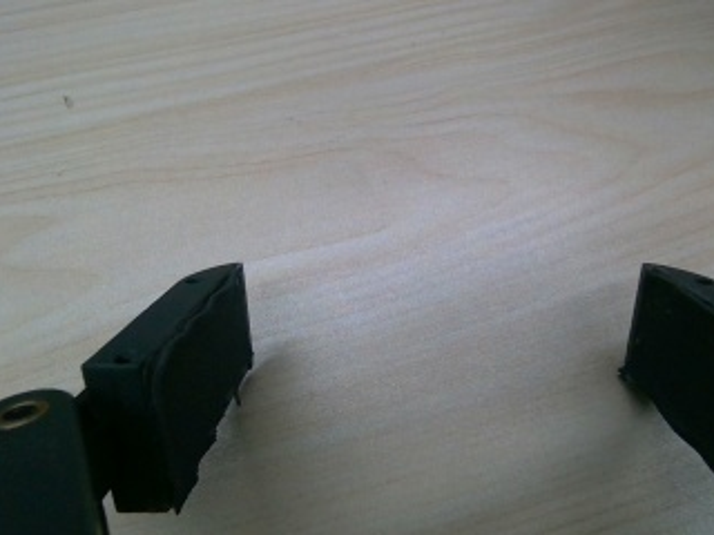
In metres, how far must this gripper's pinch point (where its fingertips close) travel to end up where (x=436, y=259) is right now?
0.010

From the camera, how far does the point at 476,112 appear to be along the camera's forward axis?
0.448ft

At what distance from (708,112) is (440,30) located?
0.274 ft

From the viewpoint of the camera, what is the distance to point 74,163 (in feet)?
0.469

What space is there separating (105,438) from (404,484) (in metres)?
0.055

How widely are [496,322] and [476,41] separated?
0.096 m

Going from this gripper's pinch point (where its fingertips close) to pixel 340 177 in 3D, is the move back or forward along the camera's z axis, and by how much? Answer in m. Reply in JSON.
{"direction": "forward", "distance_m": 0.018}

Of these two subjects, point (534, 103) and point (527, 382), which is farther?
point (534, 103)

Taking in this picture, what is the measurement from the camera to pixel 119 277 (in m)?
0.123

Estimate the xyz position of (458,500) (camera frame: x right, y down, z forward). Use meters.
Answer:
(0.020, 0.045, 0.091)

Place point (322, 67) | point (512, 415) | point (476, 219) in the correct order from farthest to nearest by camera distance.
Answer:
point (322, 67) > point (476, 219) > point (512, 415)

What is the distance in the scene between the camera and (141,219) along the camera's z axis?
0.131 metres

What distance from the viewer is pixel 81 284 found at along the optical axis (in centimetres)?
12.4

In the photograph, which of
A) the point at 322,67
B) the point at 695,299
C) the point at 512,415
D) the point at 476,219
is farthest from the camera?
the point at 322,67

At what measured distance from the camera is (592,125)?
0.130 meters

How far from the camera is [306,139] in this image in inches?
5.44

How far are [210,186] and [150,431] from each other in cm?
8.3

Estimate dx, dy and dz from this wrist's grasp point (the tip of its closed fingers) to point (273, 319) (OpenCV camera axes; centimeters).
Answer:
(-3.8, 0.5, 0.1)

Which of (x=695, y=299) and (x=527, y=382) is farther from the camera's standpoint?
(x=527, y=382)

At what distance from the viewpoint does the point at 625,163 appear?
12.3cm

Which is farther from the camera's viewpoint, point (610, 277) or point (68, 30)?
point (68, 30)

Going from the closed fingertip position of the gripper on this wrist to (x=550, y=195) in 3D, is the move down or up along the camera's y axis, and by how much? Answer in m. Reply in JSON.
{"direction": "up", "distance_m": 0.026}

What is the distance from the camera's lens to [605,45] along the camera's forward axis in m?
0.144

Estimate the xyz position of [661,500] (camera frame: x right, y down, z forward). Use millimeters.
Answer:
(58, 44, 87)

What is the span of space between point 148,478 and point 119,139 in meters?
0.111

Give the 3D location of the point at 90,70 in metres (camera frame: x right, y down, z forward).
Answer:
(-0.085, -0.064, 0.163)
